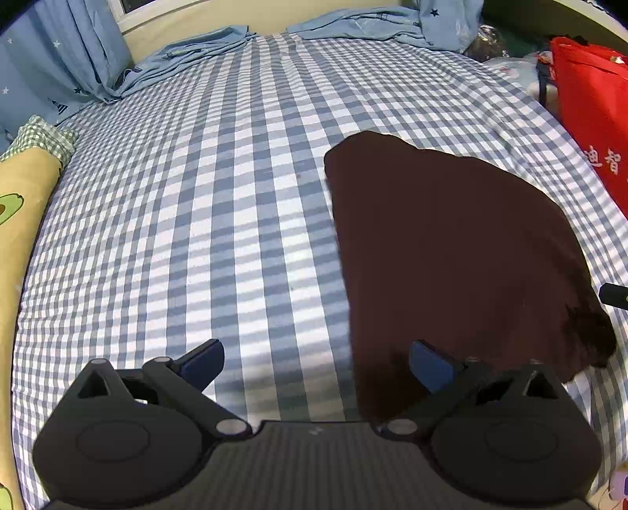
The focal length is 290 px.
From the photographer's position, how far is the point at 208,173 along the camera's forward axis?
0.425m

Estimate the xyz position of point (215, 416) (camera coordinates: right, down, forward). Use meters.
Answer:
(-0.026, 0.036, 0.064)

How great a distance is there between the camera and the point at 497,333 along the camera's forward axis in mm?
246

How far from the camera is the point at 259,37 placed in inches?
32.17

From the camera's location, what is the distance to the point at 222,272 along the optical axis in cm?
33.4

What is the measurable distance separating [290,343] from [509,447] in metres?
0.255

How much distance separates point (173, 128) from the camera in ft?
1.719

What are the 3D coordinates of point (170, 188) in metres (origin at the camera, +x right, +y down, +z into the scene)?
(-0.240, -0.137, 0.420)

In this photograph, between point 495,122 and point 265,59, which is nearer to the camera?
point 495,122

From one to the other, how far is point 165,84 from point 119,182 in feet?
1.638

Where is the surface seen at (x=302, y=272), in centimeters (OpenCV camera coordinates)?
(-1.7, 0.0, 32.5)

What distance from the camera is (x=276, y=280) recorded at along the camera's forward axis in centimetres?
32.3

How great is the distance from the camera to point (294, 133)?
0.455m

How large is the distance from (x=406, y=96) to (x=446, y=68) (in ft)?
0.714

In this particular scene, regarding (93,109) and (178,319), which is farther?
(93,109)

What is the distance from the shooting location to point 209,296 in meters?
0.320

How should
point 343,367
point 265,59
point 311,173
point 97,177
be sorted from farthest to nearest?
point 265,59
point 97,177
point 311,173
point 343,367

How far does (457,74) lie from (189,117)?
2.108ft

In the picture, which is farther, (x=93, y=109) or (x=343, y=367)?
(x=93, y=109)

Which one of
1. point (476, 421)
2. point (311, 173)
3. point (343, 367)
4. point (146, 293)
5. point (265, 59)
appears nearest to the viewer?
point (476, 421)

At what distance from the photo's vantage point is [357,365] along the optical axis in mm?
251

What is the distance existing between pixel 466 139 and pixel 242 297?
17.72 inches

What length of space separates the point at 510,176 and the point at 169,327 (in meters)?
0.505
